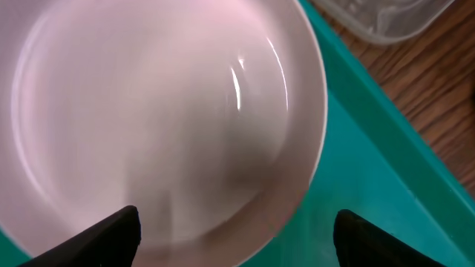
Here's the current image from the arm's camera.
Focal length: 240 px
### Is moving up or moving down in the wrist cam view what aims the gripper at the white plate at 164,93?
Up.

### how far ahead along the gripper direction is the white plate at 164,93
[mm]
~72 millimeters.

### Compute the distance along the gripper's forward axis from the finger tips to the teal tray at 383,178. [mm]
~46 millimeters.

